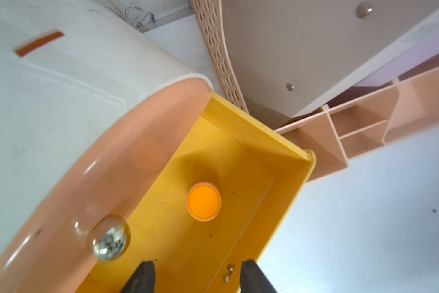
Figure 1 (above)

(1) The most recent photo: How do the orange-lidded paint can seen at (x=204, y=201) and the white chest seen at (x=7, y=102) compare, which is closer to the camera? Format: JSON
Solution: {"answer": "white chest"}
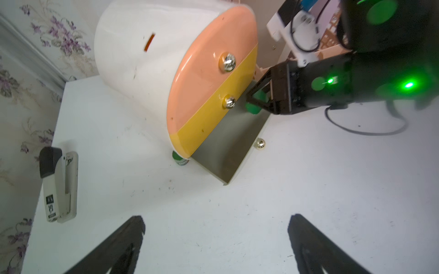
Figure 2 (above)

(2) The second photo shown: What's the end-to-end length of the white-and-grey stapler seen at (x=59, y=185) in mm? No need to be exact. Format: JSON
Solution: {"answer_mm": 145}
